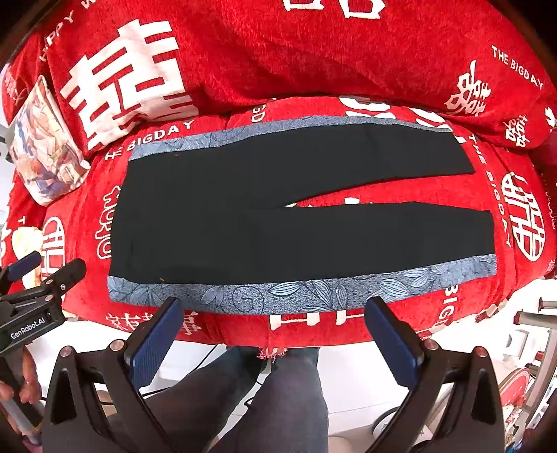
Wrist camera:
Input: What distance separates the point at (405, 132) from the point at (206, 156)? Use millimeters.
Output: 437 millimeters
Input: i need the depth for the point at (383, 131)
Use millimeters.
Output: 376 millimeters
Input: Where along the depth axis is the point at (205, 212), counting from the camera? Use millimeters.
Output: 363 millimeters
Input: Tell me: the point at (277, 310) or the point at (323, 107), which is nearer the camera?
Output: The point at (277, 310)
